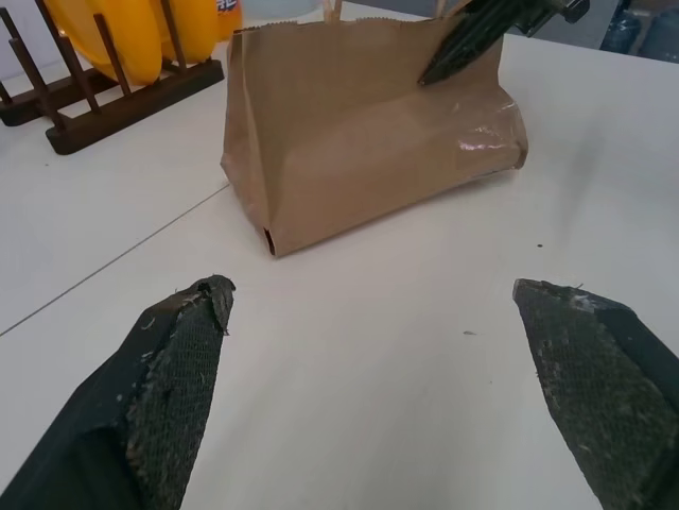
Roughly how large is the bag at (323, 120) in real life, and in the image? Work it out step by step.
Actual span ≈ 21.1 cm
Opposite edges: (222, 158), (500, 55)
Span in pixels = √((500 − 222)² + (158 − 55)²) = 296 px
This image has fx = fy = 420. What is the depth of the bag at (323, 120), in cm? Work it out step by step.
Depth = focal length × actual span / span in pixels = 420 × 21.1 / 296 = 29.9 cm
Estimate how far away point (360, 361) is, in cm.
22.7
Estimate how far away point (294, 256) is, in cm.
29.1
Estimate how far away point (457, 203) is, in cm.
33.1
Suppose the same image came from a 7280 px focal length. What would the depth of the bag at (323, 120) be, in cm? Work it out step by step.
Depth = focal length × actual span / span in pixels = 7280 × 21.1 / 296 = 518.9 cm
